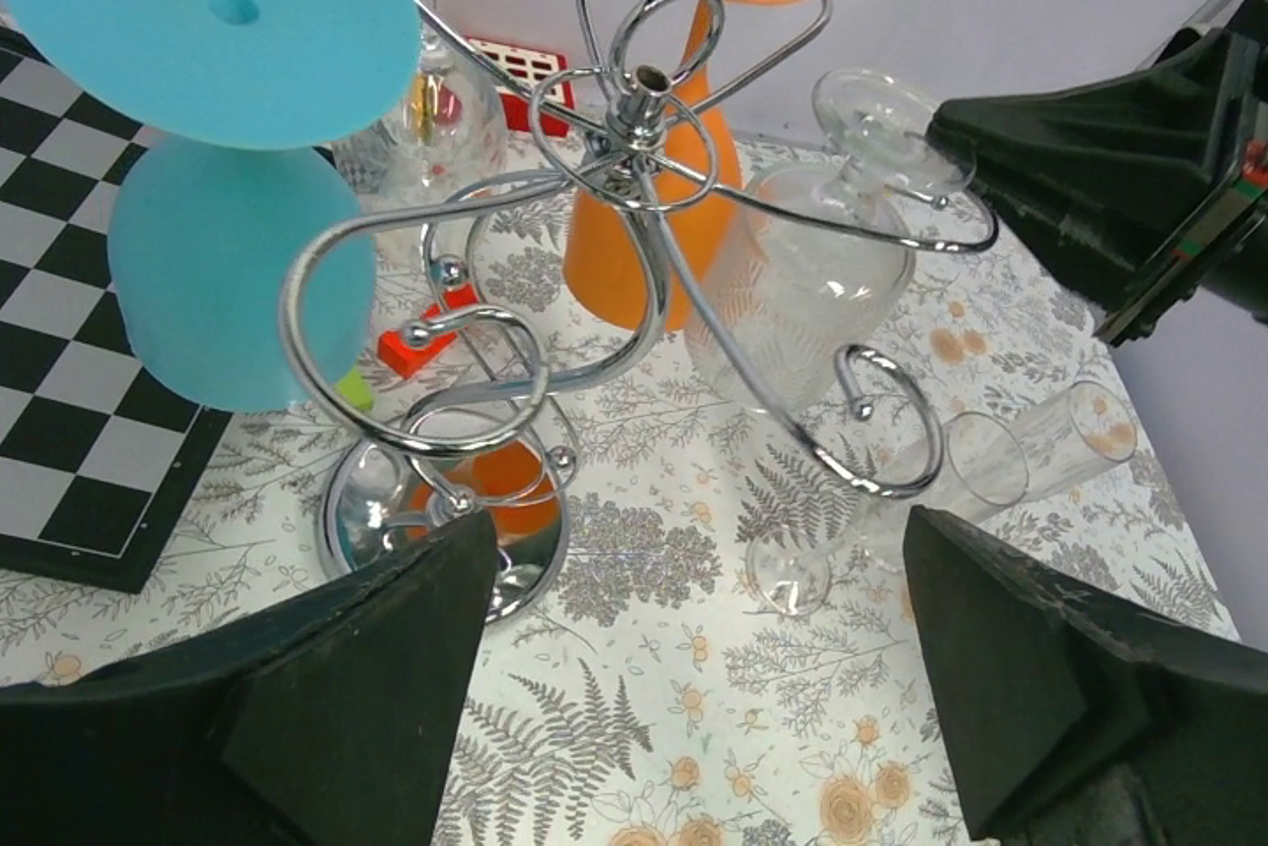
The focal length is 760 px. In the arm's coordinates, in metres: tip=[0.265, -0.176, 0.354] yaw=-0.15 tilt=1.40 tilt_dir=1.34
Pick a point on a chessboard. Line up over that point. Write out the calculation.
Chessboard: at (88, 448)
Where the gripper would land: (456, 735)
Gap right in the image: about -0.207 m
Gap up in the image: about 0.123 m
Image right, in the arm's axes = (cos(yaw), sin(yaw)) = (cos(-0.15), sin(-0.15)) = (0.989, -0.149)
Image up, in the arm's axes = (-sin(yaw), cos(yaw)) = (0.149, 0.989)
Move = gap right * image right + gap up * image up = -0.207 * (0.989, -0.149) + 0.123 * (0.149, 0.989) = (-0.186, 0.152) m
Target = tip + move = (0.265, -0.176) + (-0.186, 0.152) = (0.079, -0.024) m
Distance to move = sqrt((-0.186)^2 + 0.152^2) = 0.240 m
Lined up to begin with (within 0.02 m)? 0.240 >= 0.02, so no
